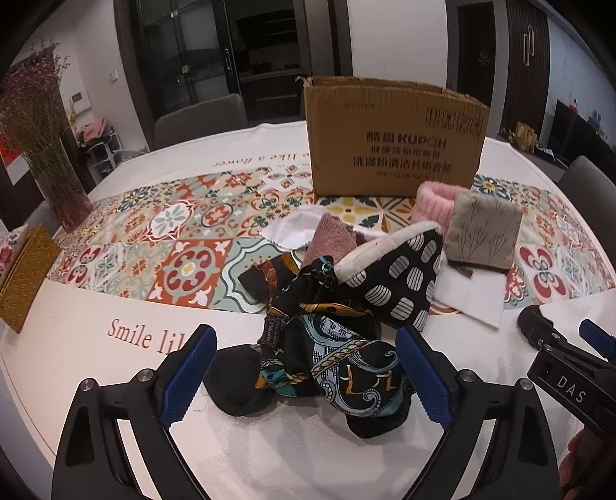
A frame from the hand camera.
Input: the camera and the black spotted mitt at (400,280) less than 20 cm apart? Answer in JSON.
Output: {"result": true}
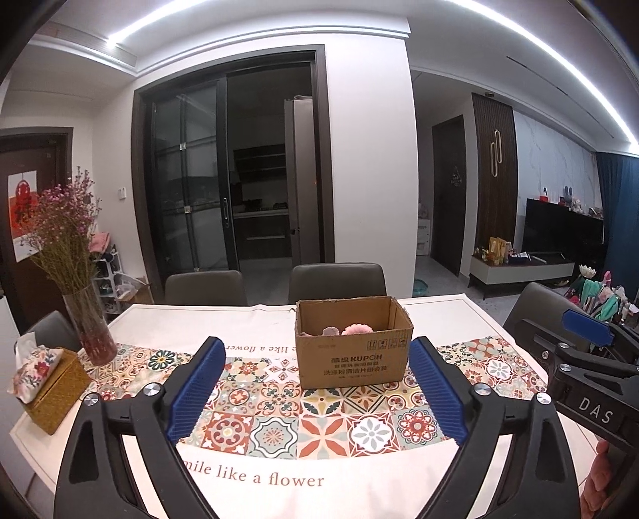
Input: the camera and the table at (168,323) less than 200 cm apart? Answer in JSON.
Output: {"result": true}
